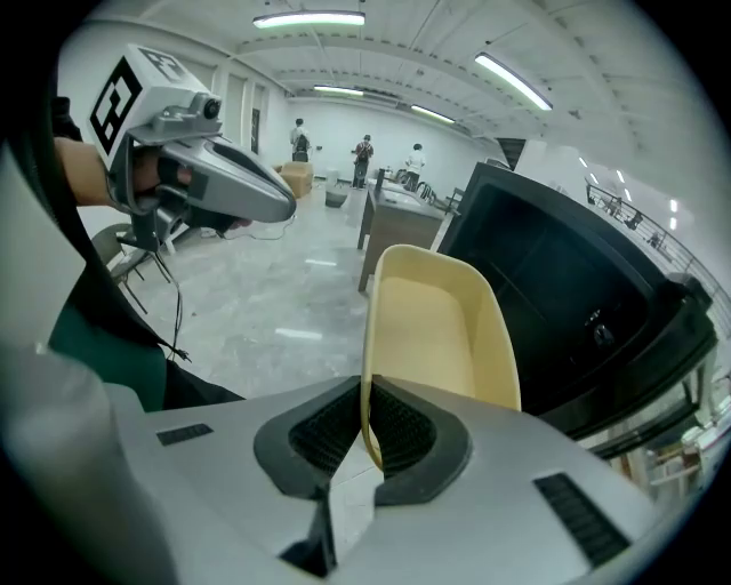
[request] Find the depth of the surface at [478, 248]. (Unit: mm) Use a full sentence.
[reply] The estimated depth of the surface at [478, 248] from the camera is 331 mm.
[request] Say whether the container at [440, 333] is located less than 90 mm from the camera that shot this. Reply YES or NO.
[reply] NO
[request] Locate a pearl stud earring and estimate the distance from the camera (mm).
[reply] This image doesn't seem to have a pearl stud earring in it.
